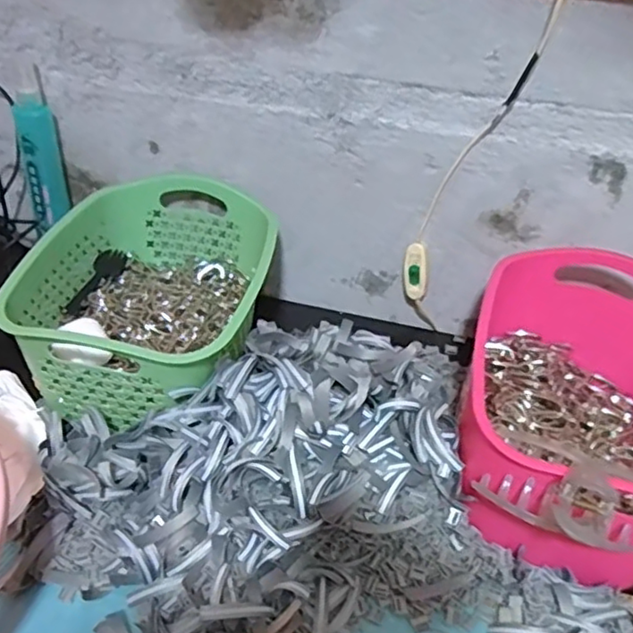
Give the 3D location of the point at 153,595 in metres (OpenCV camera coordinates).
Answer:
(-0.114, 0.193, 0.392)

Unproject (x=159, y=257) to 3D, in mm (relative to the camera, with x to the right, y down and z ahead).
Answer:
(-177, -60, 686)

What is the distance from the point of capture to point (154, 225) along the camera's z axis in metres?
0.667

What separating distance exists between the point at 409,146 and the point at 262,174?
14.6 centimetres

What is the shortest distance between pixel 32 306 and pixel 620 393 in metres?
0.542

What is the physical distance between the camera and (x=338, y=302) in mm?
717

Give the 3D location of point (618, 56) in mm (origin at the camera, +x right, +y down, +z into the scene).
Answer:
(225, -190, 535)

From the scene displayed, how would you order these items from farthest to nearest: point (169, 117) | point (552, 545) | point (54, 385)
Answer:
1. point (169, 117)
2. point (54, 385)
3. point (552, 545)

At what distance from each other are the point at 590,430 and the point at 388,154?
0.306 m

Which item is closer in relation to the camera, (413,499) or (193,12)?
(413,499)

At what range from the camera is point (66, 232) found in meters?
0.576

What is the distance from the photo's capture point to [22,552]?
0.405m

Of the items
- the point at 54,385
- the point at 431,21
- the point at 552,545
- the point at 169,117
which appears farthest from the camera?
the point at 169,117

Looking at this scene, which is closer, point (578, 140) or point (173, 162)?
point (578, 140)

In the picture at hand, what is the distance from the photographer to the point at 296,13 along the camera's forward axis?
0.550m

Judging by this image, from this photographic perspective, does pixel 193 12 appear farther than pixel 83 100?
No

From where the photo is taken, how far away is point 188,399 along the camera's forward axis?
468mm

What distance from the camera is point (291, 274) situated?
715mm

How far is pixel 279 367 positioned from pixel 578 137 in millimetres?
321

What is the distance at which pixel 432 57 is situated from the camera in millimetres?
558

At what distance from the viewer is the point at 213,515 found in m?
0.433

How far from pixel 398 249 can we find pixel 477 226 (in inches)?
3.10

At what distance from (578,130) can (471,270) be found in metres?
0.155
